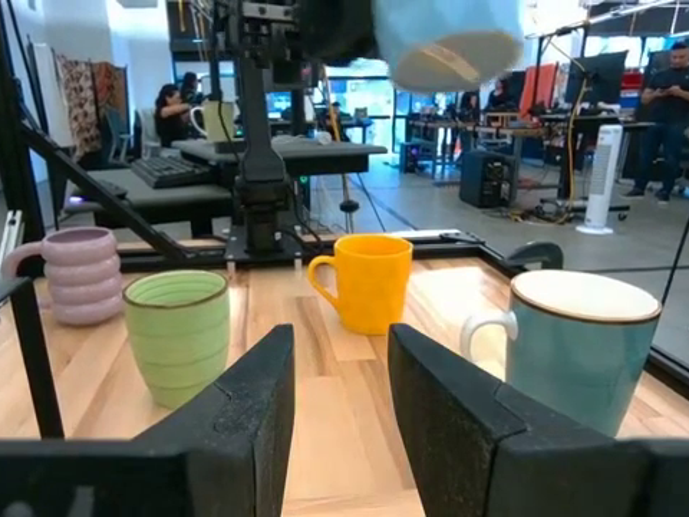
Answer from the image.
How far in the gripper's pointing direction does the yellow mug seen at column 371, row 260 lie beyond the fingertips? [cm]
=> 37.5 cm
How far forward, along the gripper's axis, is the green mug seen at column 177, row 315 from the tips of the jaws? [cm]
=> 22.9 cm
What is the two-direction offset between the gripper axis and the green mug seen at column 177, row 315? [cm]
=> 10.8 cm to the left; 11.0 cm down
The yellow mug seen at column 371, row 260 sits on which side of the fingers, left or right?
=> right
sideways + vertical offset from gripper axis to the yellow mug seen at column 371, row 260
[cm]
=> 6.3 cm to the right; 11.8 cm down
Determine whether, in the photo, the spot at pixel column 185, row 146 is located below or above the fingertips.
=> above
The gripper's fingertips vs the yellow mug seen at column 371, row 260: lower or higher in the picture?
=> lower
